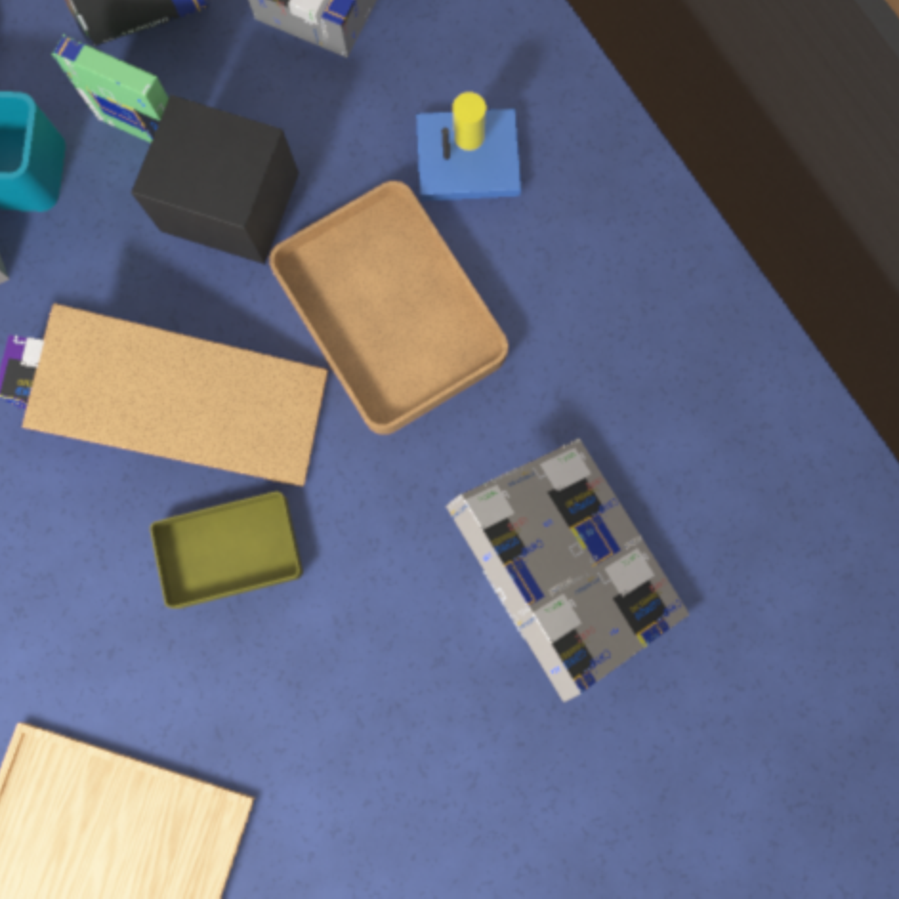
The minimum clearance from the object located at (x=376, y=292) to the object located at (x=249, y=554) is 8.8 cm.
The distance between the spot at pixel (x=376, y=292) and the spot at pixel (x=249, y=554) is 23.9 cm.
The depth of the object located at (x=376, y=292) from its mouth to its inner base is 2.1 cm.
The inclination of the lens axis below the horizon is 80°.
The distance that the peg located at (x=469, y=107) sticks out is 5.0 cm.
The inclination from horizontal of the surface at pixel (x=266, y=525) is 0°.
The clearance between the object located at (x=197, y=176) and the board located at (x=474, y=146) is 10.3 cm.
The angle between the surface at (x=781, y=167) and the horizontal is 90°.
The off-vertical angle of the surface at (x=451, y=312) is 90°.
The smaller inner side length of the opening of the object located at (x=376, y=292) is 12.6 cm.
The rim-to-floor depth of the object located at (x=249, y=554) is 1.9 cm.
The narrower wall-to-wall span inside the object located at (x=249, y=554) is 6.7 cm.
